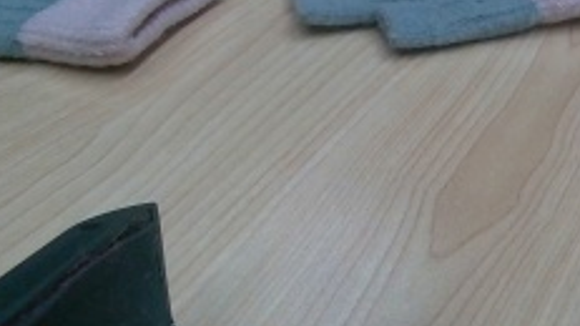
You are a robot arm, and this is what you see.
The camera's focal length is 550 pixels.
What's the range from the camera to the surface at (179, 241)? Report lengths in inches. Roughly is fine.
~6 inches
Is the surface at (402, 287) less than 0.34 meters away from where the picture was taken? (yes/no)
Yes
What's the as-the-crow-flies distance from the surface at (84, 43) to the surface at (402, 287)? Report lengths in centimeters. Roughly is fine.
~16 centimeters
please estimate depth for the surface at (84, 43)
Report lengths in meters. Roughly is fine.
~0.23 meters
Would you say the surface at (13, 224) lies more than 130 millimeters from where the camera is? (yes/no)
Yes
